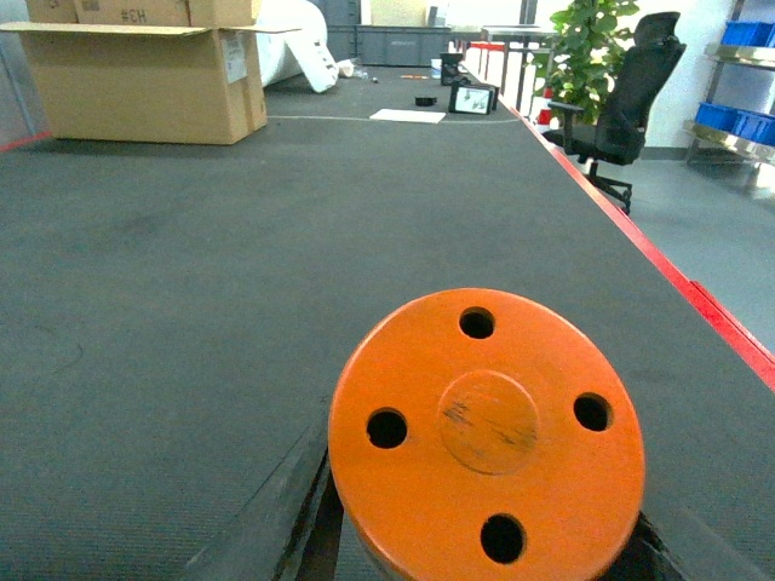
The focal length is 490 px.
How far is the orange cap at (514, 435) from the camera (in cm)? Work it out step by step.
Real size ≈ 4.4 cm
Edge pixels: (329, 435), (639, 435)
Apparent size = 639 - 329 = 310 px
Distance = focal length · real size / apparent size = 490 · 4.4 / 310 = 7.0 cm
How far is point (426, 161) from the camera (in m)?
1.058
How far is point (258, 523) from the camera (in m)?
0.065
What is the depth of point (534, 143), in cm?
121.2
